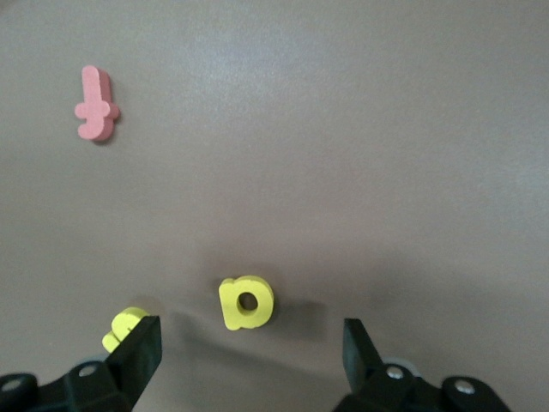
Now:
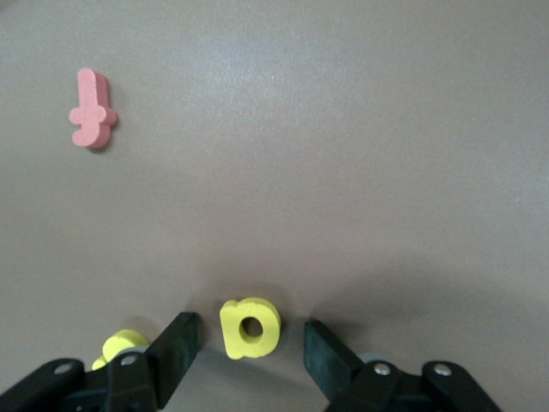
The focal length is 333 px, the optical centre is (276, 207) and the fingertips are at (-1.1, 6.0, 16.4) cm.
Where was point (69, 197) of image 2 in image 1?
[75, 187]
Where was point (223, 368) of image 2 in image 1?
[223, 339]
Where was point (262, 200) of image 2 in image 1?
[255, 187]
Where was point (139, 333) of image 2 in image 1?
[144, 310]
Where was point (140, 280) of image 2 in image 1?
[144, 262]
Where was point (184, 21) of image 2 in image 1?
[182, 22]
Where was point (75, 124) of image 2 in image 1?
[80, 118]
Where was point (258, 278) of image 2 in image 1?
[253, 258]
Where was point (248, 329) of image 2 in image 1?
[245, 303]
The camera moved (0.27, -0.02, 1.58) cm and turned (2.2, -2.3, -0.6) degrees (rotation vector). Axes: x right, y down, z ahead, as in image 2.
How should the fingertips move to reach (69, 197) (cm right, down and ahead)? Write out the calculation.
Same point in image 1: (75, 187)
Lens distortion: small
Corrected for the turn = (75, 187) rotated by (-2.2, 2.3, 0.6) degrees = (93, 198)
Shift in x = 93 − 69 = 24 px
Pixels from centre = 93 − 276 = -183 px
Depth = (focal length × move right − pixels from centre × move ahead) ÷ shift = (333 × 0.27 − (-183) × 1.58) ÷ 24 = (89.91 − (-289.14)) ÷ 24 = 379.05 ÷ 24 = 15.8 cm
Right of the camera = (x − centre x) × depth ÷ focal length = (69 − 276) × 15.8 ÷ 333 = -9.8 cm
Down from the camera = (y − centre y) × depth ÷ focal length = (197 − 207) × 15.8 ÷ 333 = -0.5 cm
From the fingertips = (right, down, depth) − fingertips = (-9.8, -0.5, 15.8) − (-1.1, 6.0, 16.4) = (-8.7, -6.5, -0.6) cm
Between the fingers? no
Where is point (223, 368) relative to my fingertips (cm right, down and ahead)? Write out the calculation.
Same point in image 1: (223, 339)
Lens distortion: small
Corrected for the turn = (223, 339) rotated by (-2.2, 2.3, 0.6) degrees = (234, 353)
Shift in y = 353 − 368 = -15 px
Pixels from centre = 353 − 207 = 146 px
Depth = (focal length × move down − pixels from centre × move ahead) ÷ shift = (333 × (-0.02) − 146 × 1.58) ÷ (-15) = (-6.66 − 230.68) ÷ (-15) = -237.34 ÷ (-15) = 15.8 cm
Right of the camera = (x − centre x) × depth ÷ focal length = (223 − 276) × 15.8 ÷ 333 = -2.5 cm
Down from the camera = (y − centre y) × depth ÷ focal length = (368 − 207) × 15.8 ÷ 333 = 7.6 cm
From the fingertips = (right, down, depth) − fingertips = (-2.5, 7.6, 15.8) − (-1.1, 6.0, 16.4) = (-1.4, 1.6, -0.6) cm
Between the fingers? maybe
